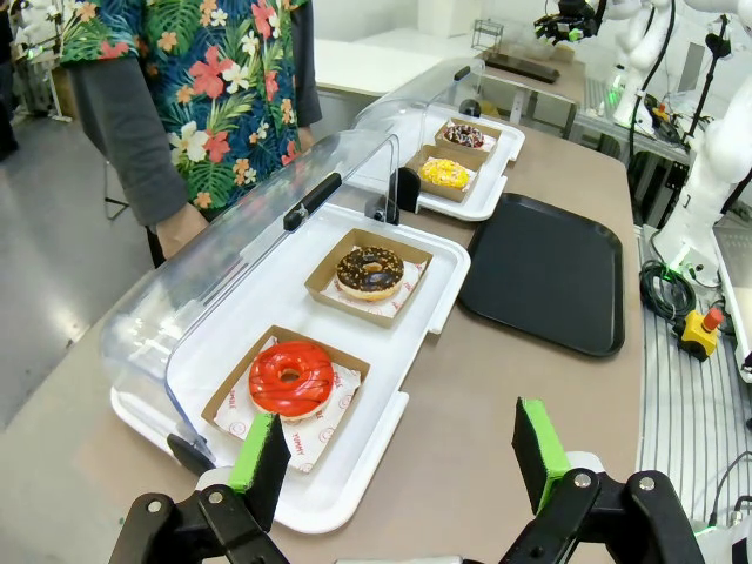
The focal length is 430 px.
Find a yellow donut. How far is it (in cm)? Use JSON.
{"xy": [442, 170], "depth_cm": 77.9}
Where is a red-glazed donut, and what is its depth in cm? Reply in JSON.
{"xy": [290, 381], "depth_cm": 45.4}
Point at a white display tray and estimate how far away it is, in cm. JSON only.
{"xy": [320, 499], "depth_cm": 38.2}
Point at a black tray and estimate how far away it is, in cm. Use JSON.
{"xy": [546, 273], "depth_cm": 64.9}
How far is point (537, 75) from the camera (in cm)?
159.2
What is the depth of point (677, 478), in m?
0.54
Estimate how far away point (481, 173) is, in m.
0.85
